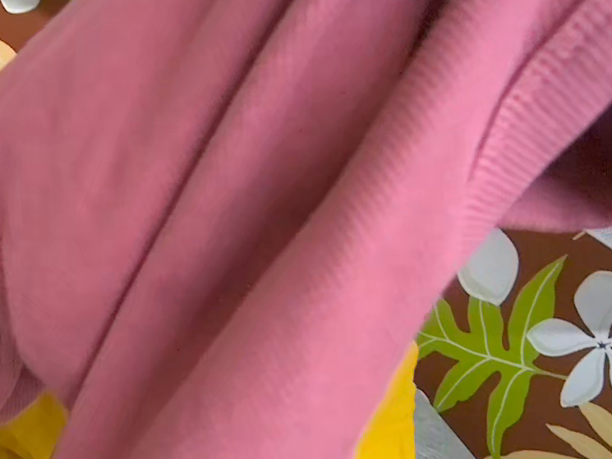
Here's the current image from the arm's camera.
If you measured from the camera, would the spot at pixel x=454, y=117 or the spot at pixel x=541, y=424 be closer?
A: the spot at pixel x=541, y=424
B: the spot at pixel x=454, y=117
B
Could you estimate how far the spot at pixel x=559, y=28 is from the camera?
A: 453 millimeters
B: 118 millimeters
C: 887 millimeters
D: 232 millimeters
B
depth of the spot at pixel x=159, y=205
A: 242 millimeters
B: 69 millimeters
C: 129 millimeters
C
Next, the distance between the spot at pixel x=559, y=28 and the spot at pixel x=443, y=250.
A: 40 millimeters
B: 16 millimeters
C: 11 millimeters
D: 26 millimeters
A
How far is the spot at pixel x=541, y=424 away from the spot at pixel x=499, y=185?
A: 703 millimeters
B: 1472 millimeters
A
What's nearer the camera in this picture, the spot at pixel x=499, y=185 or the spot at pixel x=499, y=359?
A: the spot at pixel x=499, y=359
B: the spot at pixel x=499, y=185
B
